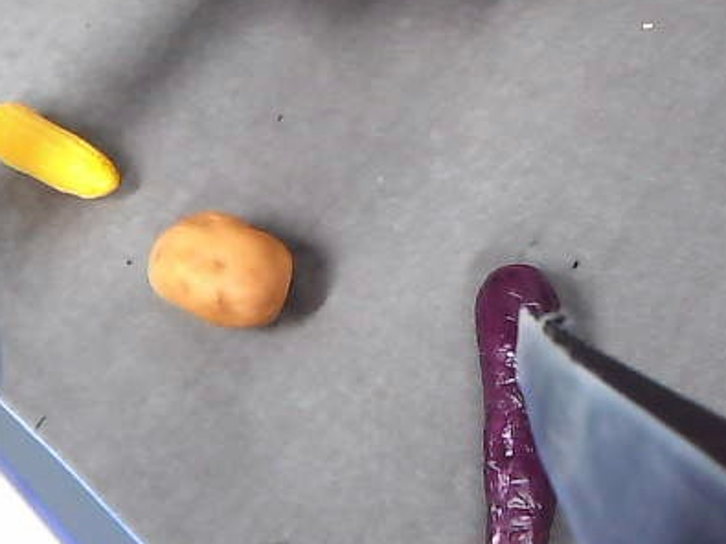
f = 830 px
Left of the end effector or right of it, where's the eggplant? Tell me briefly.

right

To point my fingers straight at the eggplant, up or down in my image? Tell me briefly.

Down from the camera's view.

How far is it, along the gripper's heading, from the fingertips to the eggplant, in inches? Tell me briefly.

About 7.3 in along the axis.

